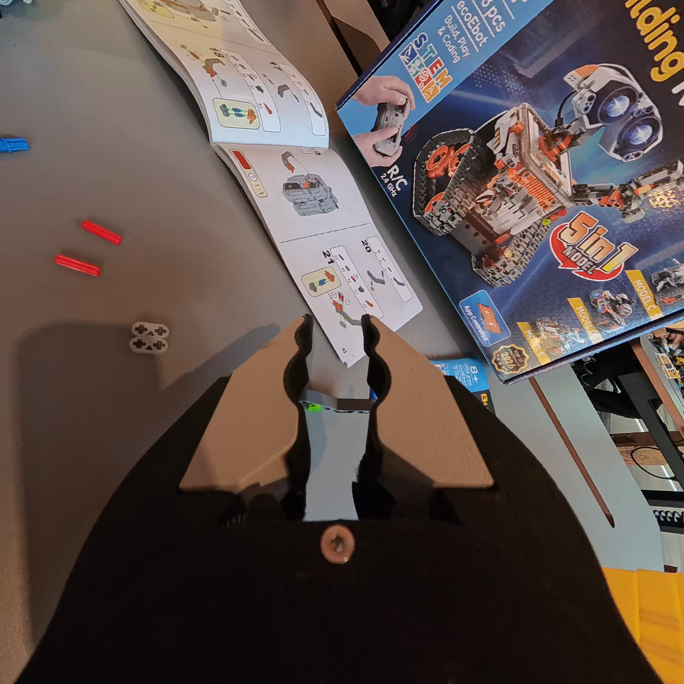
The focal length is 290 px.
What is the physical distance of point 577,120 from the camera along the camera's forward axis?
221 mm

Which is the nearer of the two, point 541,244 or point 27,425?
point 27,425

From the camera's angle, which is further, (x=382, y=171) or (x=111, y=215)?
(x=382, y=171)

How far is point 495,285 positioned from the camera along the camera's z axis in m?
0.270

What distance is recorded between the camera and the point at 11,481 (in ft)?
0.345

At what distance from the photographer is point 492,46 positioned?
0.227 meters

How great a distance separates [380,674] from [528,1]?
0.368 meters

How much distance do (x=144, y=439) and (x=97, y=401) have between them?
25mm

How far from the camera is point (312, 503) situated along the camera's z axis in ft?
0.546

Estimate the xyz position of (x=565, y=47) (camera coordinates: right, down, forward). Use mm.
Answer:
(165, -217, 213)

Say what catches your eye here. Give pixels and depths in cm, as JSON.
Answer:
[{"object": "open instruction booklet", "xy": [296, 191], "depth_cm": 23.0}, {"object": "small grey assembly", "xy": [335, 402], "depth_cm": 18.8}, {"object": "grey table", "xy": [147, 177], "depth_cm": 17.2}, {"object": "blue toy box", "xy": [539, 177], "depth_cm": 23.8}]

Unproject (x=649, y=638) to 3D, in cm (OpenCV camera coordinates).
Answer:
(24.1, 23.3, 22.6)

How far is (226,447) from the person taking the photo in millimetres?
71

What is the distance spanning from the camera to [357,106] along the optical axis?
271mm

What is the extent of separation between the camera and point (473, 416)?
0.262 feet

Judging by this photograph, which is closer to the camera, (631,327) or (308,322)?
(308,322)

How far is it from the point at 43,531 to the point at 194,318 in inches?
4.05

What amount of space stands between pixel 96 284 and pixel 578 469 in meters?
0.536
